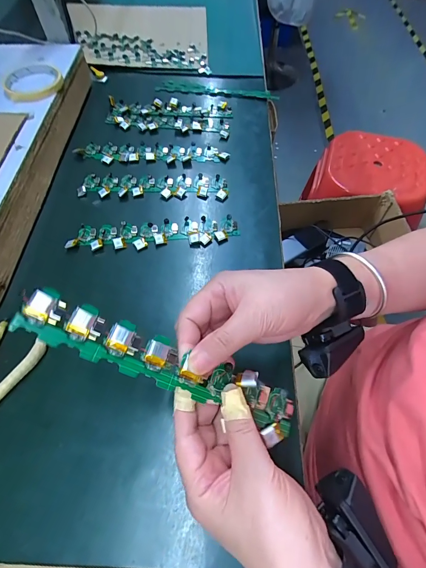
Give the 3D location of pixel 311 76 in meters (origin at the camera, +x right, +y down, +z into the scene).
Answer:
(0.671, -1.413, 2.100)

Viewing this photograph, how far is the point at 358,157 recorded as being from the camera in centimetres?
88.1

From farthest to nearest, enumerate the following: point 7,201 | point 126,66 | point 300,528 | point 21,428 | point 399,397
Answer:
point 126,66 → point 7,201 → point 21,428 → point 399,397 → point 300,528

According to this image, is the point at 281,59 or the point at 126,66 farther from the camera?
the point at 281,59

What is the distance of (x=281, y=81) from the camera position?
2.198 meters

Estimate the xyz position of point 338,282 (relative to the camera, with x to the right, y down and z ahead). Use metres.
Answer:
(0.105, -0.001, 0.256)

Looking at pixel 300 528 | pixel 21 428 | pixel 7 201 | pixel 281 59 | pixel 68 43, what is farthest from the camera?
pixel 281 59

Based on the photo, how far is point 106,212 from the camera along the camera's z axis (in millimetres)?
458

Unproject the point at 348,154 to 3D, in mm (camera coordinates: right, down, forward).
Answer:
(391, -373, 885)

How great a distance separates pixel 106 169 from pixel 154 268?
0.208 m

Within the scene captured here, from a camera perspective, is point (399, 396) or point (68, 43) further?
point (68, 43)

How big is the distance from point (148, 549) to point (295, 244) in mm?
552

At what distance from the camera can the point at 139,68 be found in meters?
0.645

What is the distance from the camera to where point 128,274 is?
1.325 ft

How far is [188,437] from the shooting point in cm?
22.5

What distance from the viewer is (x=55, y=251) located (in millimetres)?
413

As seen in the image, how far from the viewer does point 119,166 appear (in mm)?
500

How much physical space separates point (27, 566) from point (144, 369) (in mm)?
204

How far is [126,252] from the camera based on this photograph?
418 mm

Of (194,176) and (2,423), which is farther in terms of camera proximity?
(194,176)

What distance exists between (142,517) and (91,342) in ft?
0.588

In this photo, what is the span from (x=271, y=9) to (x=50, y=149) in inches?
77.87

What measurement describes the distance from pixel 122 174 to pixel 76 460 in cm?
39.3
